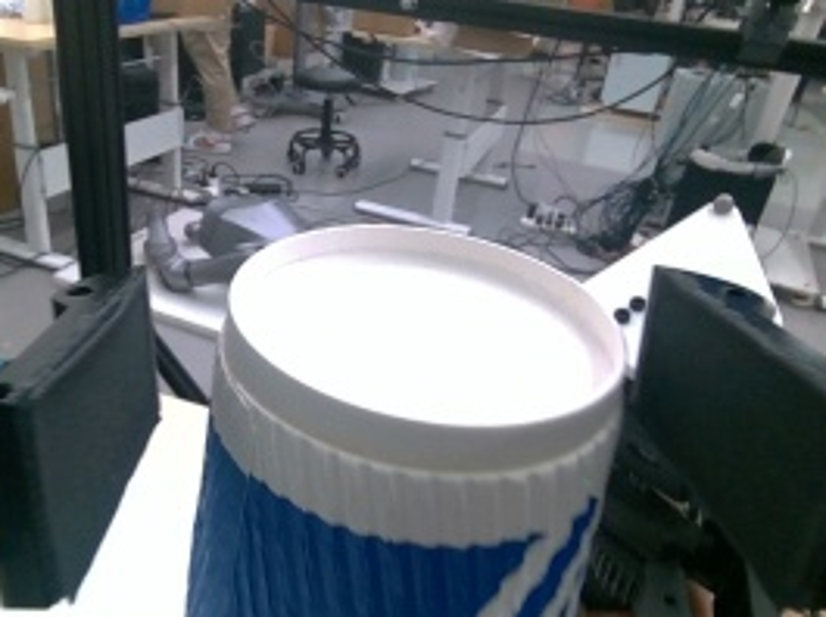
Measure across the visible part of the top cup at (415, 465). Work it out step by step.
Real size ~ 5.2 cm
Endpoints: (208, 439), (604, 490)
Size in the image = sqrt((604 - 208)**2 + (490 - 439)**2) = 399 px
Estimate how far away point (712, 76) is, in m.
2.617
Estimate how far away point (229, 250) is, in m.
2.019
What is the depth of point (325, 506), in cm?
7.8
